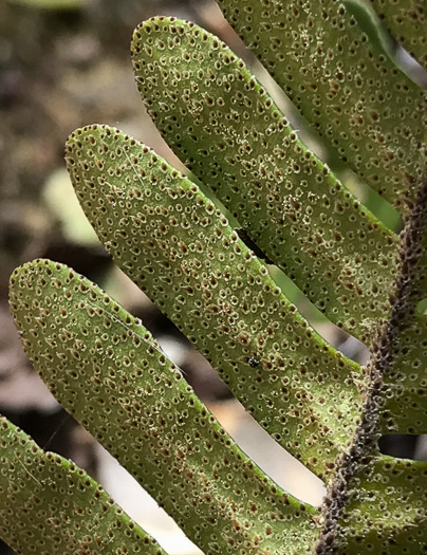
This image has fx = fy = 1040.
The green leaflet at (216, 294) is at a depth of 5 cm.
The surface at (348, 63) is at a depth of 4 cm.
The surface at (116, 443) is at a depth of 5 cm.
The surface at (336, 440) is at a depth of 5 cm.
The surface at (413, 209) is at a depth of 4 cm.
